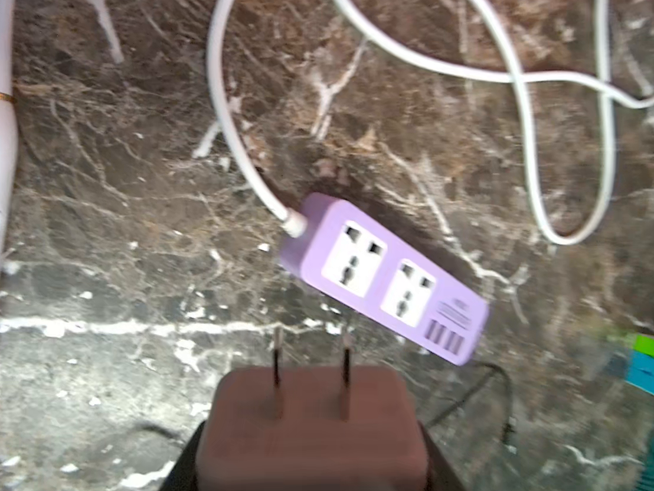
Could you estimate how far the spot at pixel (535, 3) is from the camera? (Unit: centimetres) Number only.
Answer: 31.4
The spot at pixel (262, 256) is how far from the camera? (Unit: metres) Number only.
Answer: 0.238
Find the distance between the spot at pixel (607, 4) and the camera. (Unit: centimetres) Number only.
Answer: 35.9
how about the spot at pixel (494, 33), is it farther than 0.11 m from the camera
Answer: yes
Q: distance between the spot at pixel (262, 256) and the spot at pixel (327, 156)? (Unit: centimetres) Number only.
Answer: 7.1
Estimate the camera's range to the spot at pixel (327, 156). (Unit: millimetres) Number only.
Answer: 246
